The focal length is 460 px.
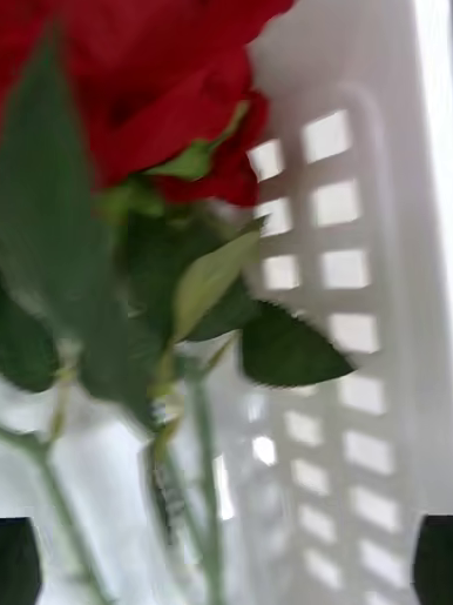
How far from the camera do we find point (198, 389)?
21.3 centimetres

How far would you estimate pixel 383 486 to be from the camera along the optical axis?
0.187 meters

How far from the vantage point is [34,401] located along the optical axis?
0.187 meters

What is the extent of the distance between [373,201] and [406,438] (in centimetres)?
8.9

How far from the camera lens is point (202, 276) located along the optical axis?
0.150m

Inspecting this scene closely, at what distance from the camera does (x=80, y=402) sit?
0.640 feet

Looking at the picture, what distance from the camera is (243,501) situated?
0.755ft

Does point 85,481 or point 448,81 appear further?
point 85,481

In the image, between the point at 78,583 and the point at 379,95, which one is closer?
the point at 379,95

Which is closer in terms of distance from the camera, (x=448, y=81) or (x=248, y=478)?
(x=448, y=81)

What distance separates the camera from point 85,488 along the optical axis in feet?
0.649

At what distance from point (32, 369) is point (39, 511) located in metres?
0.065

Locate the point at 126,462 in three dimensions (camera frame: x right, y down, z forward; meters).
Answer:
(-0.045, 0.072, 0.206)

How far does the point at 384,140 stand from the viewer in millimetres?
155

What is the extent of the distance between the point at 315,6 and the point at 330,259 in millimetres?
91

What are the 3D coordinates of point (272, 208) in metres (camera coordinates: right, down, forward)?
(0.020, -0.041, 0.204)

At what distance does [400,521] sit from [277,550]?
82 millimetres

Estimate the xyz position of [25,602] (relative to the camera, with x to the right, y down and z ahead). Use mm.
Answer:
(-42, 62, 93)

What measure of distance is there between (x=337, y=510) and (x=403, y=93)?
0.174m

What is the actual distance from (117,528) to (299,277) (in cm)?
13.8

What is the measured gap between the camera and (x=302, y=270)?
0.198 m
